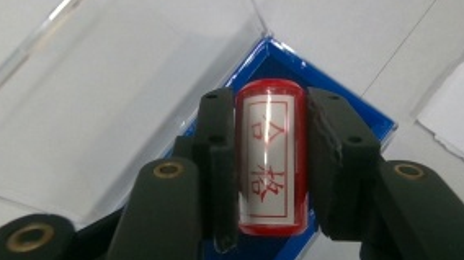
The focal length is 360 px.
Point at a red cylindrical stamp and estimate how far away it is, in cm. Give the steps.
Location: (270, 100)
Endpoints: (271, 79), (271, 234)
Apparent span = 234 - 79 = 155 px
Physical span ≈ 4.7 cm
Depth = focal length × physical span / apparent span = 360 × 4.7 / 155 = 10.9 cm
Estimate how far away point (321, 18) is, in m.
0.207
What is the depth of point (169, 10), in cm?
21.4
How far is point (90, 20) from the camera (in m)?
0.215
